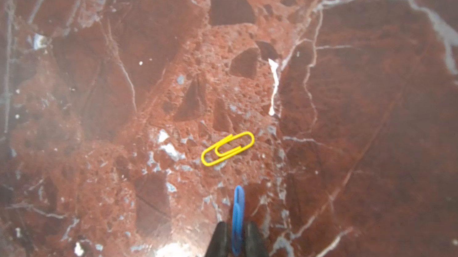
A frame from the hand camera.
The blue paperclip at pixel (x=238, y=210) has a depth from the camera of 0.100 metres.
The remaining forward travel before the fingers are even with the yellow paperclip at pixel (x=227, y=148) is 0.024 metres.
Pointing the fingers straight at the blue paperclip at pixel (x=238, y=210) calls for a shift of 0.001 metres right and 0.004 metres up.
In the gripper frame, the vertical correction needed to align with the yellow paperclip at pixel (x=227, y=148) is 0.025 metres up.
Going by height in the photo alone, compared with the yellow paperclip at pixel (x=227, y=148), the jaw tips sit lower.
